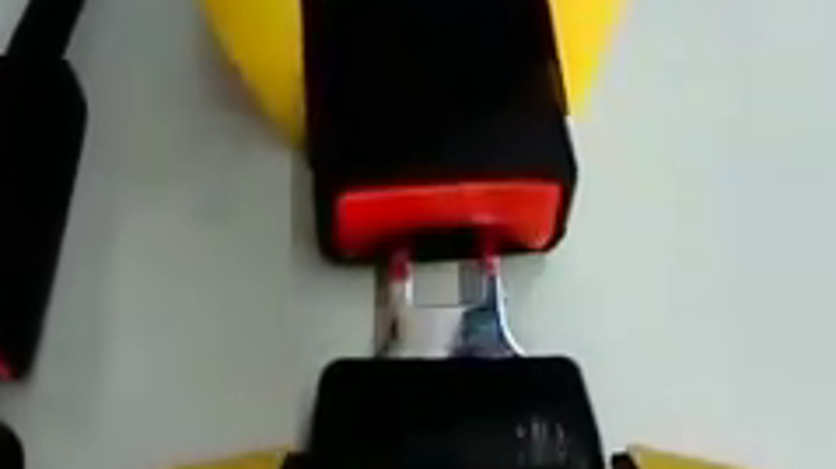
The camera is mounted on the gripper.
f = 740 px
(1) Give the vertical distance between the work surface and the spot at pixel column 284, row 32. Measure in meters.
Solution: ~0.033 m.
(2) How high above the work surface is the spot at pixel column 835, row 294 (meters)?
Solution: ~0.000 m.
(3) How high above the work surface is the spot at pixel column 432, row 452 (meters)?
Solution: ~0.026 m.
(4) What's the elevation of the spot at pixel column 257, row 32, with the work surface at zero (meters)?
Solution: ~0.033 m.
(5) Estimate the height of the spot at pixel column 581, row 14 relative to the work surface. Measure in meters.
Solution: ~0.035 m.
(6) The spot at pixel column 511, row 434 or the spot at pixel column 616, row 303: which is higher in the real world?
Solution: The spot at pixel column 511, row 434.
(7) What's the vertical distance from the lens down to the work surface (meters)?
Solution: ~0.145 m.
